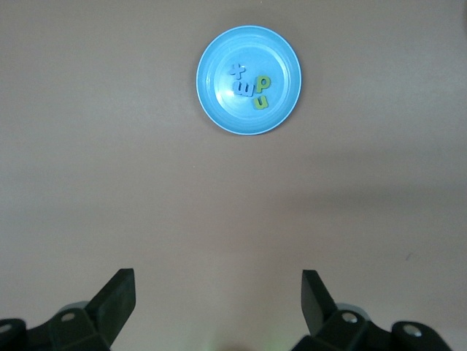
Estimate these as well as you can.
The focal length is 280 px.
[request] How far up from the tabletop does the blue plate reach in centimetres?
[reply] 2.1cm
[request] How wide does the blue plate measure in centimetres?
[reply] 19.8cm
